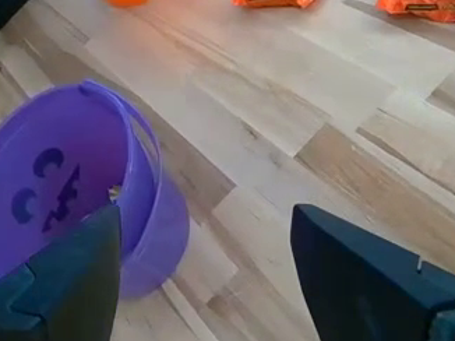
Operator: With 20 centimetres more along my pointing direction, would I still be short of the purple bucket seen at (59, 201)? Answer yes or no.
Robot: yes
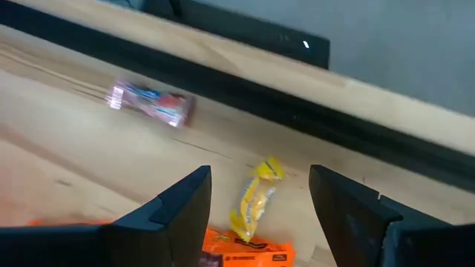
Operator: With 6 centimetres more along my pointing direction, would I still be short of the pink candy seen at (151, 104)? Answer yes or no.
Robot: yes
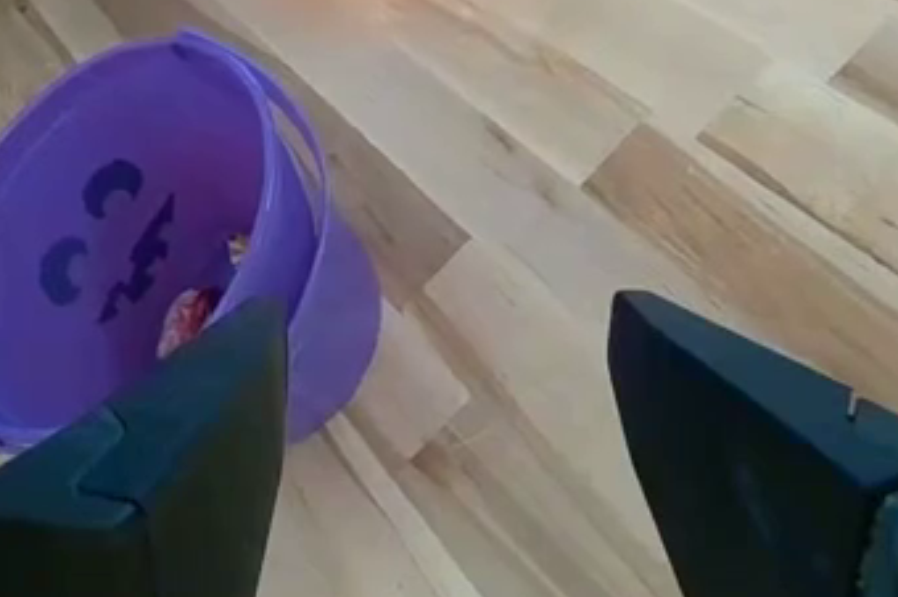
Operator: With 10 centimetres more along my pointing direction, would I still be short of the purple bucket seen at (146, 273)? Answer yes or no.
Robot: yes
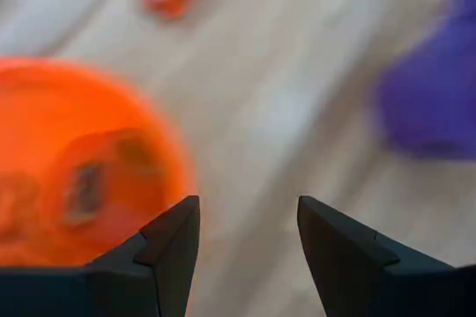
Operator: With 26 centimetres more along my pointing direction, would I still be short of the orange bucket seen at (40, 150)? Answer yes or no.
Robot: no
